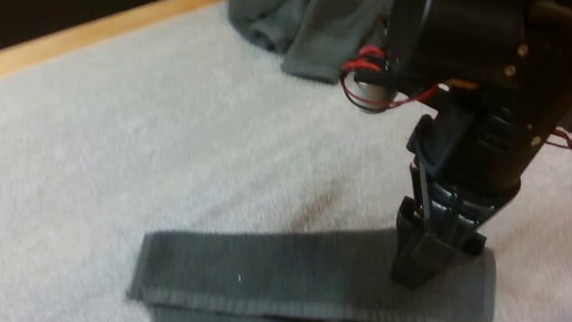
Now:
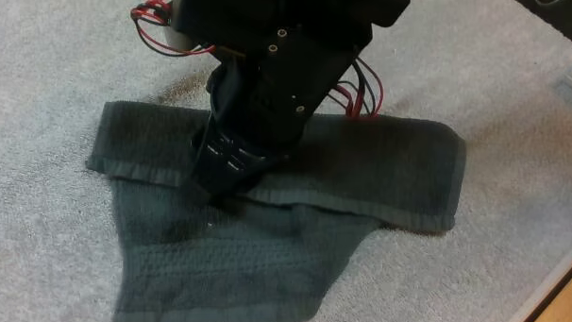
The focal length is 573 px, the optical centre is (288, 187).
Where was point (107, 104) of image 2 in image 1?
[145, 234]
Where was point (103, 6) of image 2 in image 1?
[139, 143]
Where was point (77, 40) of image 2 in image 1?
[117, 175]
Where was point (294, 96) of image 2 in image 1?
moved
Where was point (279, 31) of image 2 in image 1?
moved
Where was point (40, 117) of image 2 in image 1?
[82, 250]
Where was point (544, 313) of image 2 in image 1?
out of view
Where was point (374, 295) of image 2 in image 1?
out of view
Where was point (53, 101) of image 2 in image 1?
[94, 234]
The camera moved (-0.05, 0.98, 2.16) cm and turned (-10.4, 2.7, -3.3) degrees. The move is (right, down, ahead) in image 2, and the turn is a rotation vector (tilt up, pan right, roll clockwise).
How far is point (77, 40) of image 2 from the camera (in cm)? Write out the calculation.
In image 1: (117, 175)
Lens distortion: small
With the camera's turn undone = (117, 175) rotated by (10.4, -2.7, 3.3) degrees = (87, 57)
Parallax in y = 57 − 40 = 17 px
Pixels from centre = 57 − 187 = -130 px
Depth = (focal length × move down − pixels from centre × move ahead) ÷ parallax = (573 × 0.98 − (-130) × 2.16) ÷ 17 = (561.54 − (-280.8)) ÷ 17 = 842.34 ÷ 17 = 49.5 cm
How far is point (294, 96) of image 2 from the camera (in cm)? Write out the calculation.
In image 1: it moved, so can't triangulate
Estimated depth ≈ 32.8 cm
